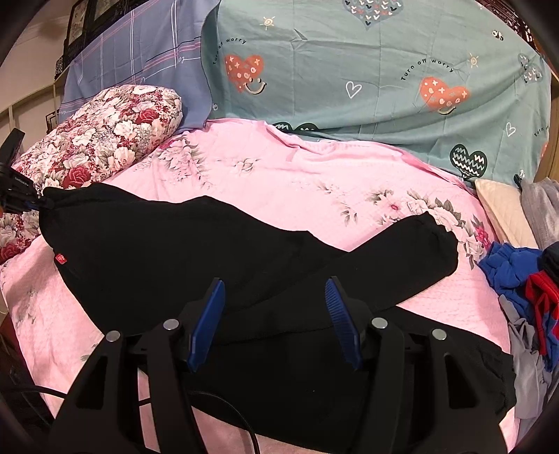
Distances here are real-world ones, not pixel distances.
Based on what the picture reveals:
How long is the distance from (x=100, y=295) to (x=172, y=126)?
580 millimetres

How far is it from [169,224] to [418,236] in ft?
1.22

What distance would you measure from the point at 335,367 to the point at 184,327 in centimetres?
14.8

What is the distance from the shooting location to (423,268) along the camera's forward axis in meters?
0.24

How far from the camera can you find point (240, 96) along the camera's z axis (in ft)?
1.99

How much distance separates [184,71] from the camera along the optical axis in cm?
54.0

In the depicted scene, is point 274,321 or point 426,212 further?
point 426,212

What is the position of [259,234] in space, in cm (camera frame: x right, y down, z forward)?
(-2.4, 0.9, 28.7)

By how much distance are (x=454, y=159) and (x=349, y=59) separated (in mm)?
426

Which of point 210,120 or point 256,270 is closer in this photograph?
point 256,270

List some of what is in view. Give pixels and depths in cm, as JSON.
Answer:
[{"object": "flowered pillow roll", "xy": [104, 136], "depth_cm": 40.5}]

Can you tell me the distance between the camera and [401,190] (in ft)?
1.32

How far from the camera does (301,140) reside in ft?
1.71

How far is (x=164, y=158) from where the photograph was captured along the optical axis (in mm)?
499

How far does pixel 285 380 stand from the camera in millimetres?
147

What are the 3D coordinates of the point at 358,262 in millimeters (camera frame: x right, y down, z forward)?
(104, 44, 259)

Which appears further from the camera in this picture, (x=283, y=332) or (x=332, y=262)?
(x=332, y=262)

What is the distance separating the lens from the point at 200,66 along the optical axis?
50.9 cm
